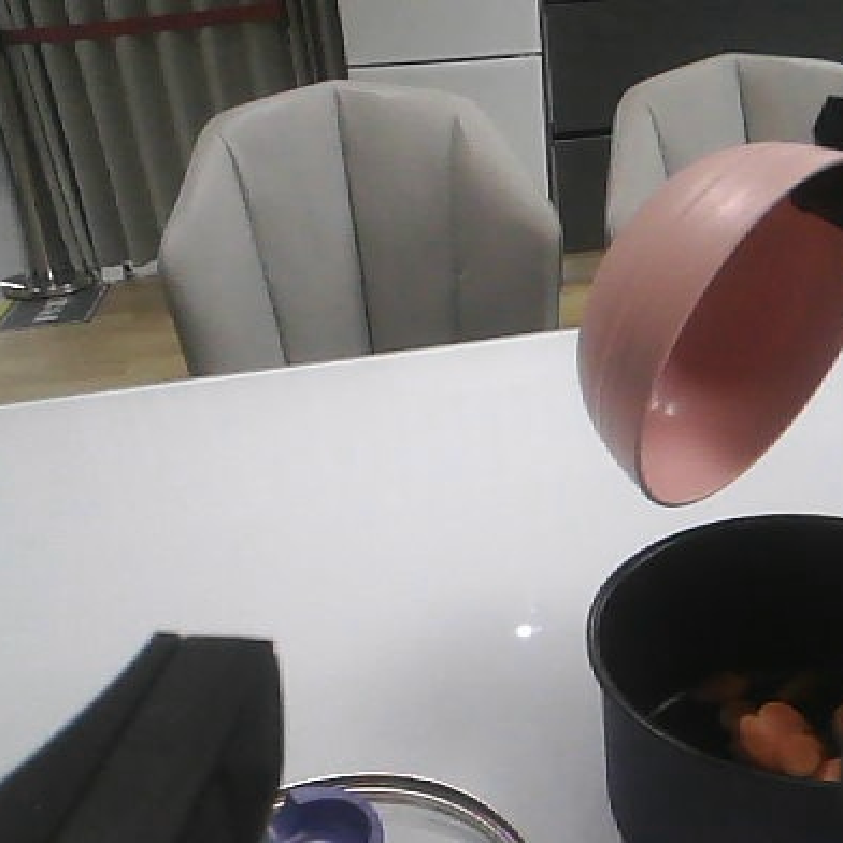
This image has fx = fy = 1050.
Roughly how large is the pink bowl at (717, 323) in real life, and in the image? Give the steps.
True span ≈ 11.8 cm
Opposite edges: (635, 480), (802, 145)
Span in the image = √((802 - 635)² + (480 - 145)²) = 374 px
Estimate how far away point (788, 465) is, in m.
0.708
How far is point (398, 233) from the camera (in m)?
1.368
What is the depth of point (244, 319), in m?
1.293
